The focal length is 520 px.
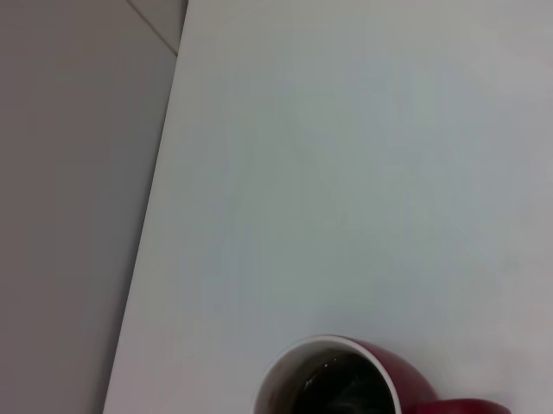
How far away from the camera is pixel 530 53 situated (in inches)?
14.86

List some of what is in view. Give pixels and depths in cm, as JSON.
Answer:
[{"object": "grey wall", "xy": [70, 216], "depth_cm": 43.1}]

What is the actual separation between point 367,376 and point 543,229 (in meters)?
0.139

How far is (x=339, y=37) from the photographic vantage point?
478 millimetres

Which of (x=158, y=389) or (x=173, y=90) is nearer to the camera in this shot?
(x=158, y=389)

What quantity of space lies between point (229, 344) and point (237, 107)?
8.97 inches

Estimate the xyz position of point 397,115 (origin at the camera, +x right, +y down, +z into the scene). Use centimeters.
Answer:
(9.9, -7.3, 41.1)

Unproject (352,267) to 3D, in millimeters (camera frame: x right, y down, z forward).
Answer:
(59, 42, 375)

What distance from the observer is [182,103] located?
550 mm

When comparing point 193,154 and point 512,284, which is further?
point 193,154

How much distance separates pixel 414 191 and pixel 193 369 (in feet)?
0.700

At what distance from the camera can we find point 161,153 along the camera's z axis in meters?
0.532

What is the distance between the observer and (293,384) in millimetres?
311

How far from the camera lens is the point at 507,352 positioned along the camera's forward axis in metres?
0.305

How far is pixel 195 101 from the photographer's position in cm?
54.1

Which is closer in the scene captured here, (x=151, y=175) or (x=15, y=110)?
(x=15, y=110)

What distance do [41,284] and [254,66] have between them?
0.278 m

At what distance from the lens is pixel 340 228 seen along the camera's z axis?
39.4cm
